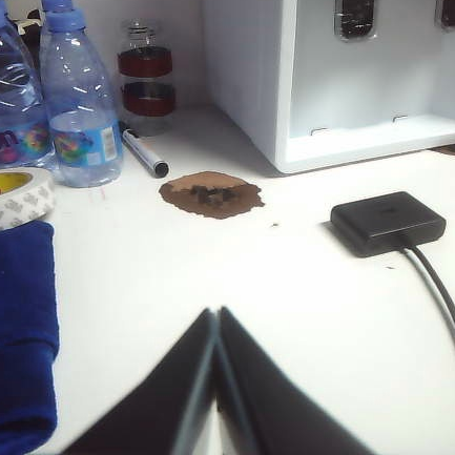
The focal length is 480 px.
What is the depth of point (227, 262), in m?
0.374
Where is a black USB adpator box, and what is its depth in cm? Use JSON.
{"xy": [389, 223], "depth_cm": 36.8}
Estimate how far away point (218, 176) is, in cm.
50.0
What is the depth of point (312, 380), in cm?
27.8
